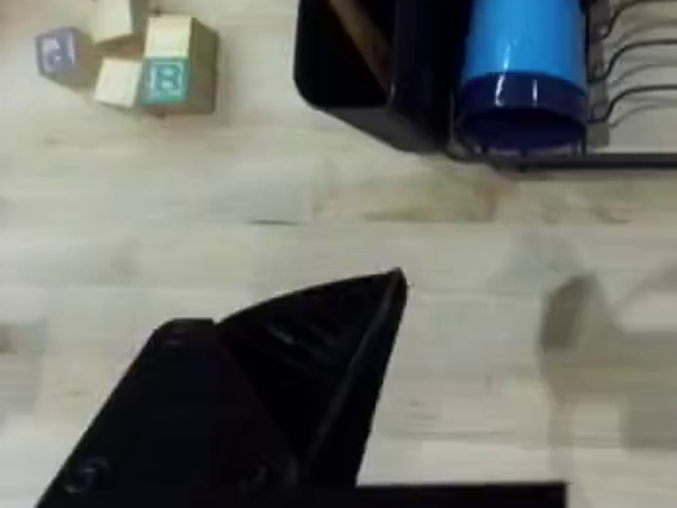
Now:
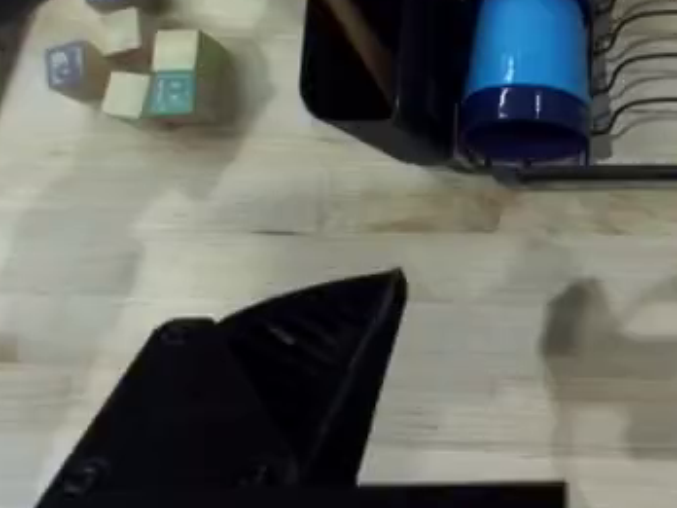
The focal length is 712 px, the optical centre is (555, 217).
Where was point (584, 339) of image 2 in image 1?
[582, 333]
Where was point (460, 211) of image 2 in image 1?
[456, 200]
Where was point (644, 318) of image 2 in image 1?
[642, 310]
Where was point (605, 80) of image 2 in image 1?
[603, 68]
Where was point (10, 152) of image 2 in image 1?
[1, 141]
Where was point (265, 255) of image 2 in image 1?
[260, 246]
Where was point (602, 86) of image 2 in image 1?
[599, 73]
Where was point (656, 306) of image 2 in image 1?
[653, 296]
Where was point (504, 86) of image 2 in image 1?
[501, 73]
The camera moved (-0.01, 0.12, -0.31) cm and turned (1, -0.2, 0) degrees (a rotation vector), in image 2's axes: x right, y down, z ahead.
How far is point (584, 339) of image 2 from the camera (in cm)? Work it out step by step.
Match in image 1: (582, 333)
Lens distortion: small
With the camera's turn undone = (582, 333) rotated by (-1, 0.2, 0) degrees = (585, 346)
Disparity in y = 346 − 339 = 7 px, too small to triangulate
Depth by eye ≈ 44.3 cm
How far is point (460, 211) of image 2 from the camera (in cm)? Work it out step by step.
Match in image 1: (456, 200)
Lens distortion: small
With the camera's turn undone = (456, 200) rotated by (-1, 0.2, 0) degrees = (459, 212)
Disparity in x = 459 − 460 = -1 px, too small to triangulate
Depth by eye ≈ 46.7 cm
